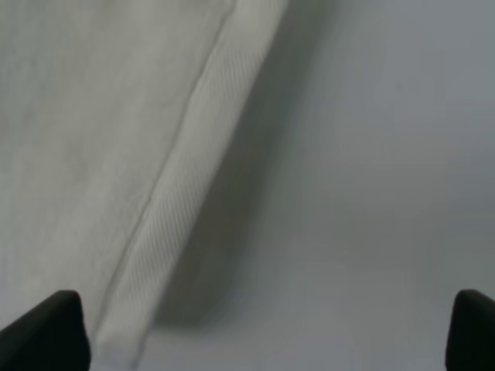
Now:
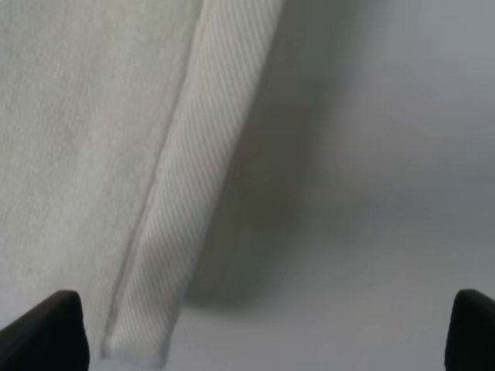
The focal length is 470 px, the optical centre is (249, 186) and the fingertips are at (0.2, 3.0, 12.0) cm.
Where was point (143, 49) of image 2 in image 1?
[151, 109]
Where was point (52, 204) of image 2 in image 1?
[61, 218]
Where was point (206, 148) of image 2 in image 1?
[193, 178]
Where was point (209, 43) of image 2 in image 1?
[200, 108]
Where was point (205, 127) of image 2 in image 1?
[193, 164]
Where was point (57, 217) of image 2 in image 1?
[65, 229]
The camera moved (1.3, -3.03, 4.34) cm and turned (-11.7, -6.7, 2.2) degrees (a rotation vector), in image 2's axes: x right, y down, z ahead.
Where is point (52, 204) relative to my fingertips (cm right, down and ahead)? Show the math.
Match in image 1: (61, 218)
Lens distortion: small
Without the rotation = (61, 218) rotated by (11.7, 6.7, -2.2) degrees = (121, 128)
Parallax in y = 128 - 204 = -76 px
Pixels from centre = 128 - 186 = -58 px
Depth = (focal length * move down - pixels from centre * move ahead) / parallax = (470 * (-3.03) - (-58) * 4.34) / (-76) = (-1424.1 - (-251.72)) / (-76) = -1172.38 / (-76) = 15.4 cm
Right of the camera = (x - centre x) * depth / focal length = (52 - 249) * 15.4 / 470 = -6.5 cm
Down from the camera = (y - centre y) * depth / focal length = (204 - 186) * 15.4 / 470 = 0.6 cm
From the fingertips = (right, down, depth) - fingertips = (-6.5, 0.6, 15.4) - (0.2, 3.0, 12.0) = (-6.7, -2.4, 3.4) cm
Is that point where the fingertips would close? no
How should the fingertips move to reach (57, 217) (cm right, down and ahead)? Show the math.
Match in image 1: (65, 229)
Lens distortion: small
Without the rotation = (65, 229) rotated by (11.7, 6.7, -2.2) degrees = (126, 139)
Parallax in y = 139 - 217 = -78 px
Pixels from centre = 139 - 186 = -47 px
Depth = (focal length * move down - pixels from centre * move ahead) / parallax = (470 * (-3.03) - (-47) * 4.34) / (-78) = (-1424.1 - (-203.98)) / (-78) = -1220.12 / (-78) = 15.6 cm
Right of the camera = (x - centre x) * depth / focal length = (57 - 249) * 15.6 / 470 = -6.4 cm
Down from the camera = (y - centre y) * depth / focal length = (217 - 186) * 15.6 / 470 = 1.0 cm
From the fingertips = (right, down, depth) - fingertips = (-6.4, 1.0, 15.6) - (0.2, 3.0, 12.0) = (-6.6, -2.0, 3.6) cm
Is that point where the fingertips would close? no
